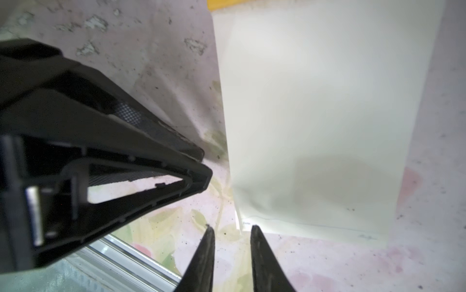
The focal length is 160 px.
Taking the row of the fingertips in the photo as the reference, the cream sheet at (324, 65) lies above it.
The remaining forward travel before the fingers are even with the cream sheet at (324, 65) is 2.7 cm.
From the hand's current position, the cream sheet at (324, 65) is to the right.
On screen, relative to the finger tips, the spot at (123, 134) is higher.
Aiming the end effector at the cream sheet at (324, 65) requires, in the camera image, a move up.
